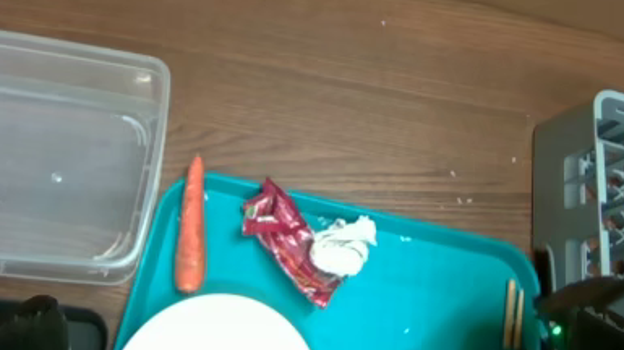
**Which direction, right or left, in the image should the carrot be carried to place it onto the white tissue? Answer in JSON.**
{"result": "right"}

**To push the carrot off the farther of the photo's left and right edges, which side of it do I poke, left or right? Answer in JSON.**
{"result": "left"}

